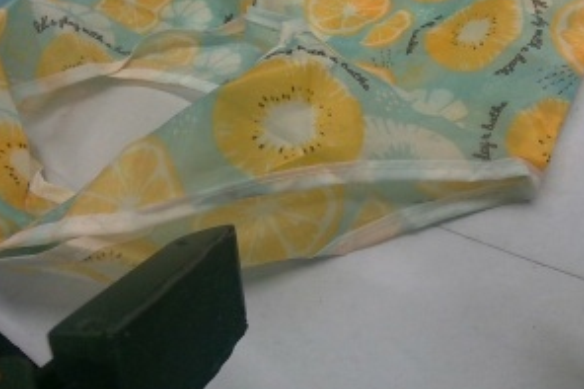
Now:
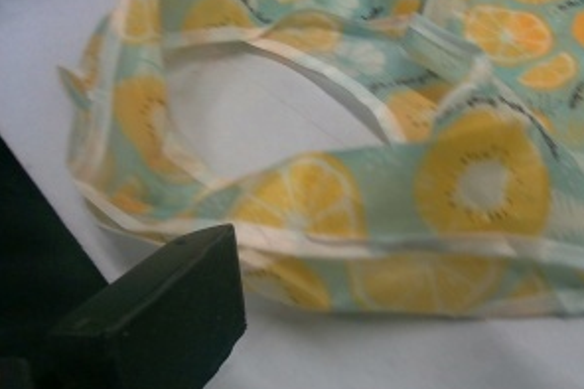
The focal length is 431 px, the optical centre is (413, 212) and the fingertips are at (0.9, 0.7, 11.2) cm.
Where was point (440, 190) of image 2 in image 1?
[244, 135]
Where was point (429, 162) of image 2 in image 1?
[223, 111]
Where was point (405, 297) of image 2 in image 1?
[252, 249]
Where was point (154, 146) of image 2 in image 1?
[19, 187]
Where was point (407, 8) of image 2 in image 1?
[246, 5]
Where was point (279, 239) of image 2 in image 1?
[113, 222]
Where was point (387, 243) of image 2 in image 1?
[208, 196]
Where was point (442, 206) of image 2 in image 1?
[250, 149]
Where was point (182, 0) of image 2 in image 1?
[30, 49]
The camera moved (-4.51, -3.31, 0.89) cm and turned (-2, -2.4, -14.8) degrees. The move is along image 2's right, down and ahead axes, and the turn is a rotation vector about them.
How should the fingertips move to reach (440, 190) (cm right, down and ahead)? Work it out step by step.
Match in image 1: (244, 135)
Lens distortion: small
With the camera's turn undone = (244, 135) rotated by (2, 2.4, 14.8) degrees = (290, 83)
Shift in x = 290 - 440 = -150 px
Pixels from centre = 290 - 413 = -123 px
Depth = (focal length * move right - pixels from centre * move ahead) / shift = (431 * (-4.51) - (-123) * 0.89) / (-150) = (-1943.81 - (-109.47)) / (-150) = -1834.34 / (-150) = 12.2 cm
Right of the camera = (x - centre x) * depth / focal length = (440 - 413) * 12.2 / 431 = 0.8 cm
Down from the camera = (y - centre y) * depth / focal length = (190 - 212) * 12.2 / 431 = -0.6 cm
Offset = (right, down, depth) - fingertips = (0.8, -0.6, 12.2) - (0.9, 0.7, 11.2) = (-0.1, -1.3, 1.0) cm
Between the fingers? maybe
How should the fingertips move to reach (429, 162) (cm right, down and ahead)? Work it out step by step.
Match in image 1: (223, 111)
Lens distortion: small
With the camera's turn undone = (223, 111) rotated by (2, 2.4, 14.8) degrees = (276, 54)
Shift in x = 276 - 429 = -153 px
Pixels from centre = 276 - 413 = -137 px
Depth = (focal length * move right - pixels from centre * move ahead) / shift = (431 * (-4.51) - (-137) * 0.89) / (-153) = (-1943.81 - (-121.93)) / (-153) = -1821.88 / (-153) = 11.9 cm
Right of the camera = (x - centre x) * depth / focal length = (429 - 413) * 11.9 / 431 = 0.4 cm
Down from the camera = (y - centre y) * depth / focal length = (162 - 212) * 11.9 / 431 = -1.4 cm
Offset = (right, down, depth) - fingertips = (0.4, -1.4, 11.9) - (0.9, 0.7, 11.2) = (-0.5, -2.1, 0.7) cm
Between the fingers? maybe
